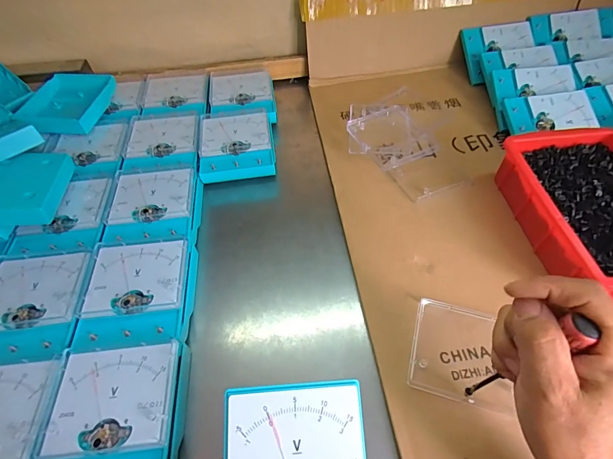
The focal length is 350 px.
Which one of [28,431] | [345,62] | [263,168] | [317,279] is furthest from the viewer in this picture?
[345,62]

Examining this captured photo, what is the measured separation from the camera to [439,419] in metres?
0.29

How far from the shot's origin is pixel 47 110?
520 mm

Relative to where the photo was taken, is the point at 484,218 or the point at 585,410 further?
the point at 484,218

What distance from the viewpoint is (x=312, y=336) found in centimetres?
35.0

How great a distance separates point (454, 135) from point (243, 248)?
1.110 feet

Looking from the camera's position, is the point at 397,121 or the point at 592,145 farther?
the point at 397,121

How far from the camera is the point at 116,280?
0.35 meters

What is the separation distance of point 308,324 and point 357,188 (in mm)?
186

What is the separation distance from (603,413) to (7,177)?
0.56m

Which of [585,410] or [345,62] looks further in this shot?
[345,62]

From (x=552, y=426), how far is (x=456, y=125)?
1.395 ft

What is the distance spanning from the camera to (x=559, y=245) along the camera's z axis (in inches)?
13.53

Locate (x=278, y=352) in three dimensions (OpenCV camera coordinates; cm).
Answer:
(-2.7, 12.1, 34.3)

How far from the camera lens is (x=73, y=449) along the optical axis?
268mm

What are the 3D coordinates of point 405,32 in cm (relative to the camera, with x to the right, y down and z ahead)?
(16.9, -33.5, 59.3)

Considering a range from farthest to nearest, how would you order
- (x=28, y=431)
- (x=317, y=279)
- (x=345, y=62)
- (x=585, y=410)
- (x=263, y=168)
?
1. (x=345, y=62)
2. (x=263, y=168)
3. (x=317, y=279)
4. (x=28, y=431)
5. (x=585, y=410)

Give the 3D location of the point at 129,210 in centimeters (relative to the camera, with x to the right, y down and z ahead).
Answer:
(-21.1, -2.3, 41.5)

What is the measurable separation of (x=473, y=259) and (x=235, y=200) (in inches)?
11.83

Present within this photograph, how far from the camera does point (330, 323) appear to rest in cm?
35.6

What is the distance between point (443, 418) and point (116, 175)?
454 mm

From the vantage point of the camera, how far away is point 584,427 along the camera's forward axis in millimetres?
187

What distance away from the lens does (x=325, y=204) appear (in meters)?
0.44
